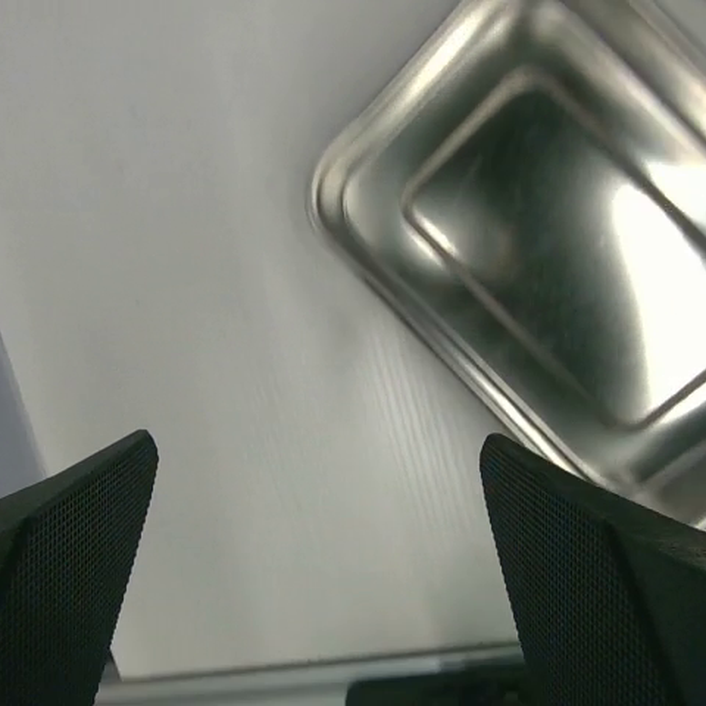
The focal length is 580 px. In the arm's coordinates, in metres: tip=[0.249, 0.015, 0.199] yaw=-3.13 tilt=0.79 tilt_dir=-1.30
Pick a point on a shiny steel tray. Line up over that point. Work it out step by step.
Shiny steel tray: at (558, 191)
Where the gripper would land: (401, 362)
Gap right in the image ≈ 0.078 m
Gap up in the image ≈ 0.090 m
Image right, in the arm's axes = (cos(yaw), sin(yaw)) = (cos(-3.13), sin(-3.13)) = (-1.000, -0.012)
Image up, in the arm's axes = (-sin(yaw), cos(yaw)) = (0.012, -1.000)
Move = gap right × image right + gap up × image up = 0.078 × (-1.000, -0.012) + 0.090 × (0.012, -1.000) = (-0.077, -0.091) m
New position = tip + move = (0.249, 0.015) + (-0.077, -0.091) = (0.172, -0.076) m
Length of the move = √((-0.077)² + (-0.091)²) = 0.119 m
Lined up to begin with (within 0.02 m)? 0.119 ≥ 0.02, so no
